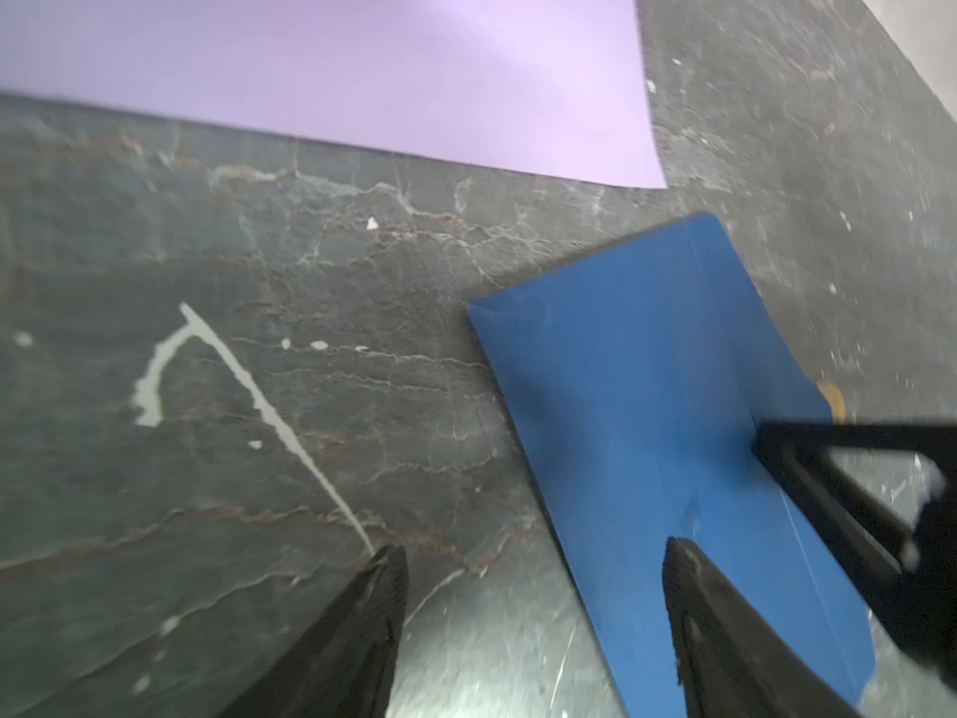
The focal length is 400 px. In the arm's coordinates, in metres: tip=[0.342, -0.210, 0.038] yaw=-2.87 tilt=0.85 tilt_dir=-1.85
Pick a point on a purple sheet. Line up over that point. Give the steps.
Purple sheet: at (511, 85)
Spot straight below the gripper: (494, 548)
Gap right in the image ≈ 0.002 m
Gap up in the image ≈ 0.143 m
Image right, in the arm's axes = (cos(yaw), sin(yaw)) = (cos(-2.87), sin(-2.87)) = (-0.963, -0.268)
Image up, in the arm's axes = (-sin(yaw), cos(yaw)) = (0.268, -0.963)
Move = gap right * image right + gap up * image up = 0.002 * (-0.963, -0.268) + 0.143 * (0.268, -0.963) = (0.036, -0.138) m
Goal = tip + move = (0.342, -0.210) + (0.036, -0.138) = (0.378, -0.348) m
Length of the move = sqrt(0.036^2 + (-0.138)^2) = 0.143 m
Lined up already (within 0.02 m)? 0.143 >= 0.02, so no
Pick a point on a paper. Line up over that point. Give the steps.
Paper: at (639, 355)
Spot straight below the gripper: (494, 548)
Gap right in the image ≈ 0.059 m
Gap up in the image ≈ 0.057 m
Image right, in the arm's axes = (cos(yaw), sin(yaw)) = (cos(-2.87), sin(-2.87)) = (-0.963, -0.268)
Image up, in the arm's axes = (-sin(yaw), cos(yaw)) = (0.268, -0.963)
Move = gap right * image right + gap up * image up = 0.059 * (-0.963, -0.268) + 0.057 * (0.268, -0.963) = (-0.042, -0.071) m
Goal = tip + move = (0.342, -0.210) + (-0.042, -0.071) = (0.300, -0.281) m
Length of the move = sqrt((-0.042)^2 + (-0.071)^2) = 0.082 m
Lined up already (within 0.02 m)? 0.082 >= 0.02, so no
